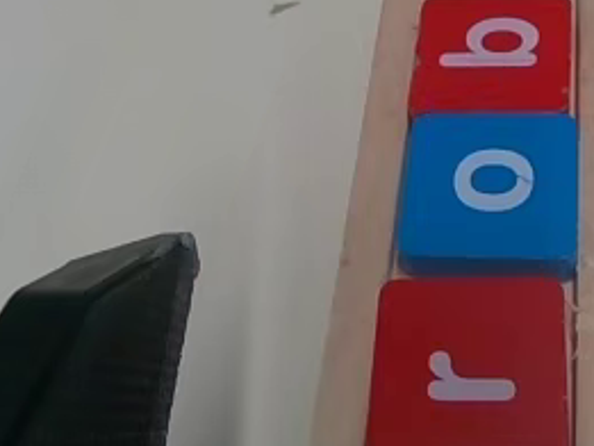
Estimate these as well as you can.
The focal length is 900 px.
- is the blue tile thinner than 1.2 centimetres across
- no
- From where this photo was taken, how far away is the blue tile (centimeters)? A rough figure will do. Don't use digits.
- fourteen centimetres
